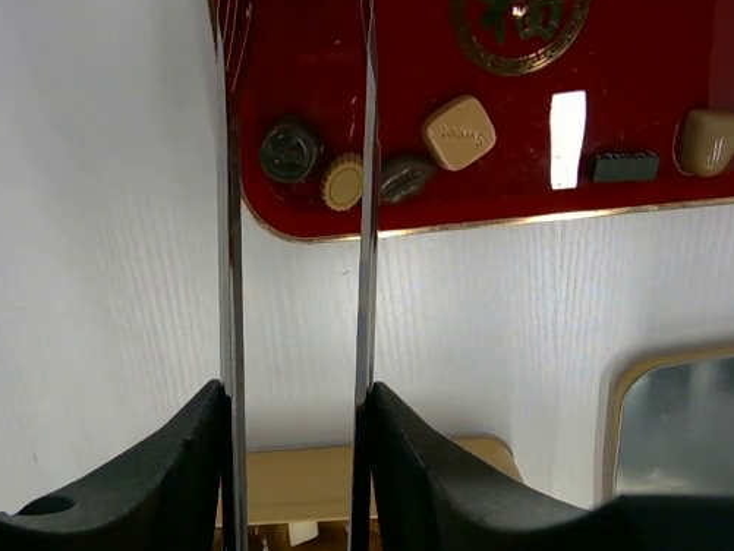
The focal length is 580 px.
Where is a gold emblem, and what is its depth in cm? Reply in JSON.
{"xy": [517, 22], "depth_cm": 22.8}
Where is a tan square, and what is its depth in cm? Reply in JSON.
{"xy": [459, 134], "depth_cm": 23.6}
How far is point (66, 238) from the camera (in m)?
0.272
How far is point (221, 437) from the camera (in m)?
0.122
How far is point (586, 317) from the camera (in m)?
0.278
